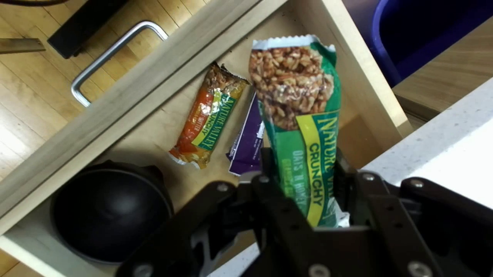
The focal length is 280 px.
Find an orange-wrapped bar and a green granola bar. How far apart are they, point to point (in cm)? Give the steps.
Orange-wrapped bar: at (209, 119), depth ~ 30.3 cm
Green granola bar: at (302, 130), depth ~ 13.3 cm
Gap across the image ~ 6.9 cm
Depth gap = 30.3 - 13.3 = 17.0 cm
Total distance = sqrt(gap across the image**2 + depth gap**2) = sqrt(6.9**2 + 17.0**2) = 18.3 cm
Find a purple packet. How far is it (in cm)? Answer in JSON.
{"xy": [250, 142], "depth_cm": 31.1}
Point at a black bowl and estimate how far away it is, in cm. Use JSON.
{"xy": [112, 212], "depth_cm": 34.0}
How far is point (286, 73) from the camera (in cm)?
12.6
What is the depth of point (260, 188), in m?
0.117
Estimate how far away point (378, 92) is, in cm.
24.2
